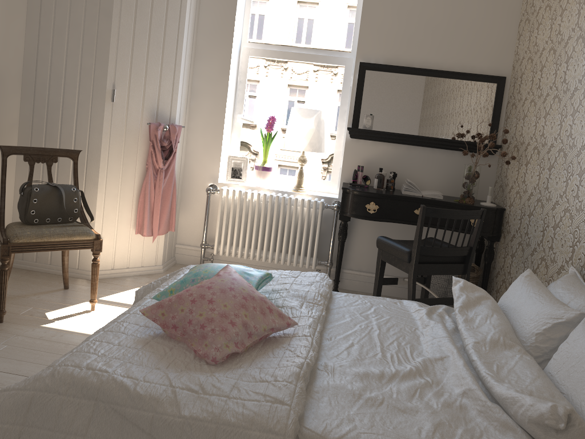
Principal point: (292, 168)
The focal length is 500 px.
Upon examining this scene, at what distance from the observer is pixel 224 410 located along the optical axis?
1.22 metres

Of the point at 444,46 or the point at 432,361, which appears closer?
the point at 432,361

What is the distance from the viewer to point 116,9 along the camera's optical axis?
10.9 ft

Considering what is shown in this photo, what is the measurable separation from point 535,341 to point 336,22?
2939mm

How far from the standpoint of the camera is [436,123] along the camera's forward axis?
3.73 m

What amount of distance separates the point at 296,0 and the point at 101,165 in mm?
1999

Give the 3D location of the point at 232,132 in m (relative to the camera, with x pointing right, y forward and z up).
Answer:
(-0.50, 4.21, 0.30)

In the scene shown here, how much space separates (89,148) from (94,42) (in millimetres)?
711

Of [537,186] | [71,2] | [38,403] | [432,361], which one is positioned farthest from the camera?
[71,2]

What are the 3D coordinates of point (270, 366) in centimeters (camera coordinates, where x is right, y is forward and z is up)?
(-6, 141, -56)

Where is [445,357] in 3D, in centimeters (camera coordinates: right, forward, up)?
(50, 165, -62)

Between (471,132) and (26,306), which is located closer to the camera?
(26,306)

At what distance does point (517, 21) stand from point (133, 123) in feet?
9.25

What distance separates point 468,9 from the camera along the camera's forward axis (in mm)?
3655

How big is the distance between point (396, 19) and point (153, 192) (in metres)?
2.18

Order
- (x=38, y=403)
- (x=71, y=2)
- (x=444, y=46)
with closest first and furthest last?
(x=38, y=403), (x=71, y=2), (x=444, y=46)

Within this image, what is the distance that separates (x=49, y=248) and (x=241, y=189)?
4.81 feet

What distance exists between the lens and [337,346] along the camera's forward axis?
1717 millimetres

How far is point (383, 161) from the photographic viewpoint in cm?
381

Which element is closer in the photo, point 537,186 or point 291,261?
point 537,186

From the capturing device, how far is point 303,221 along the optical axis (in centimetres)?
388

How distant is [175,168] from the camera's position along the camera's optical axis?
382cm

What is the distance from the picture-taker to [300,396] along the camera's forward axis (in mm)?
1286
